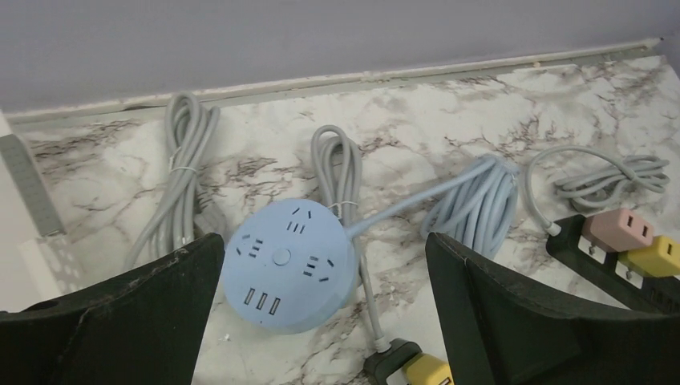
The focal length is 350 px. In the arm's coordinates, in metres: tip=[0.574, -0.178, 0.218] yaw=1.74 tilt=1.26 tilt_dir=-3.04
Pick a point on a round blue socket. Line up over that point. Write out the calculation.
Round blue socket: pixel (285, 265)
Where the gripper would land: (299, 278)
Offset right in the image ≈ -0.011 m
Offset up in the image ≈ 0.009 m
Image right, in the arm's axes = (cos(yaw), sin(yaw)) = (cos(1.74), sin(1.74)) = (-0.168, 0.986)
Image up, in the arm's axes = (-sin(yaw), cos(yaw)) = (-0.986, -0.168)
Move = offset right × image right + offset up × image up = -0.011 × (-0.168, 0.986) + 0.009 × (-0.986, -0.168) = (-0.007, -0.012) m
Target = tip + move = (0.574, -0.178) + (-0.007, -0.012) = (0.567, -0.190) m
Length of the move = √((-0.007)² + (-0.012)²) = 0.014 m
Lined up before moving (within 0.02 m)? 0.014 < 0.02, so yes
